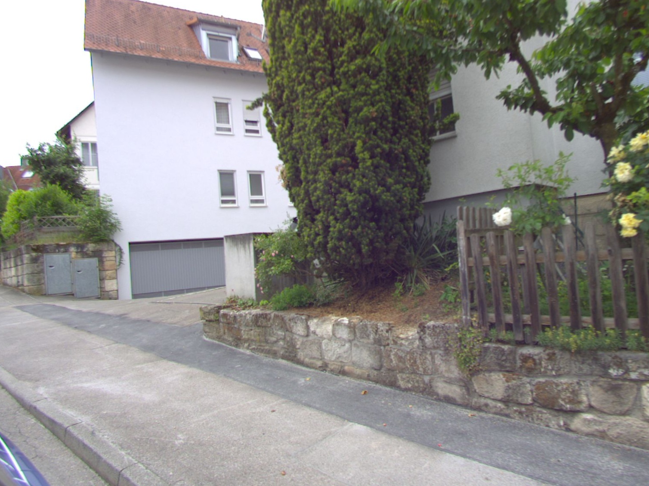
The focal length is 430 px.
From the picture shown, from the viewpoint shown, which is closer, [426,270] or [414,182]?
[414,182]

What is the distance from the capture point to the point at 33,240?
14207 mm

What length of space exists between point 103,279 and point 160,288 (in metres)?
1.88

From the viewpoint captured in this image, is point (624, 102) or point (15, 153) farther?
point (15, 153)

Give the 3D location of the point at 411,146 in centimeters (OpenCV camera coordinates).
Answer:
(96, -102, 462)

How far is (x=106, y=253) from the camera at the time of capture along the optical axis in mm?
14328

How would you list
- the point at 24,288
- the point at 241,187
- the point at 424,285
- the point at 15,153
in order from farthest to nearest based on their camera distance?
the point at 15,153 > the point at 241,187 > the point at 24,288 > the point at 424,285

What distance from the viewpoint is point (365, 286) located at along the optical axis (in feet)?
16.7

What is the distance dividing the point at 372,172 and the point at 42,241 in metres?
13.1

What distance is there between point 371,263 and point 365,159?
1.05 meters

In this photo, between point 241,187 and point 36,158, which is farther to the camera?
point 36,158

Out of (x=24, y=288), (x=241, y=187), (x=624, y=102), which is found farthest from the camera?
(x=241, y=187)

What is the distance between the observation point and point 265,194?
678 inches

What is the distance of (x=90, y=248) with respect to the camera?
14.0 metres

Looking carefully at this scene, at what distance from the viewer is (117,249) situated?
14859 mm

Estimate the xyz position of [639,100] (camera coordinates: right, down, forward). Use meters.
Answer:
(2.46, -1.08, 3.20)

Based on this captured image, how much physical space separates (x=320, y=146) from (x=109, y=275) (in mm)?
12322

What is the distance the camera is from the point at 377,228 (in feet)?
14.2

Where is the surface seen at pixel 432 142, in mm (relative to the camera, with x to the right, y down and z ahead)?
(1292, -1160, 5047)

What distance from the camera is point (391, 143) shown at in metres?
4.44

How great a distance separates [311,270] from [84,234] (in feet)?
38.9

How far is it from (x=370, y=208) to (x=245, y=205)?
1303cm

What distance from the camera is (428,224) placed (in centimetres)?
522
